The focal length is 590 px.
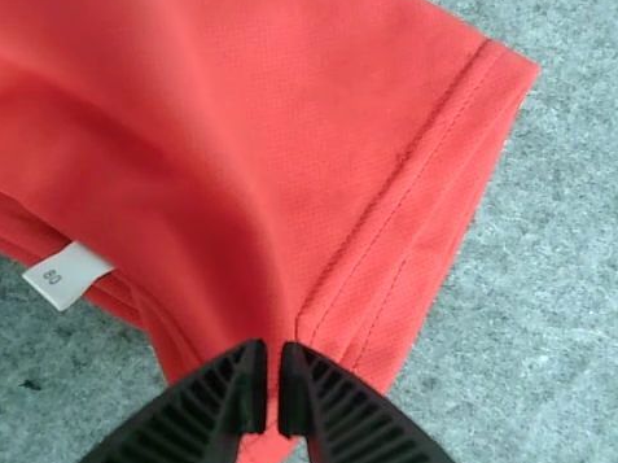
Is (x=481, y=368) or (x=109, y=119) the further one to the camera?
(x=481, y=368)

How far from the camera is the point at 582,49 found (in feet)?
0.71

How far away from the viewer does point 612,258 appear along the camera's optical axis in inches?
7.83

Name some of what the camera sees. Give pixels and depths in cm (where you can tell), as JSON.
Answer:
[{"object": "white label", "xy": [65, 274], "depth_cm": 14.8}, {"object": "red shirt", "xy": [200, 126]}]

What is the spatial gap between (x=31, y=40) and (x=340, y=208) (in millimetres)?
92

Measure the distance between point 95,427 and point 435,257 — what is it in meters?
0.11

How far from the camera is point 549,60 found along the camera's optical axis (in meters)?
0.21

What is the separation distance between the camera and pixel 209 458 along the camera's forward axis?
0.308 feet

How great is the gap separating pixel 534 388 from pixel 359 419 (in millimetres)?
109

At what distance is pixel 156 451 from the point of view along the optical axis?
9.3cm

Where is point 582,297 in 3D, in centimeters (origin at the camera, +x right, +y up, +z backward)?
(9.1, -2.2, -19.5)

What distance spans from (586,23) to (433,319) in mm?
125

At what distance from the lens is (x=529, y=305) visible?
0.19 m

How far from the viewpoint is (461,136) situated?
0.18 m

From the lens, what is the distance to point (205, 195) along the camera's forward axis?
0.499 ft

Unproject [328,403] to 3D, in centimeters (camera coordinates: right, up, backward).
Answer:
(0.4, -3.1, -10.5)

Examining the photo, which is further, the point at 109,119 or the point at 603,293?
the point at 603,293
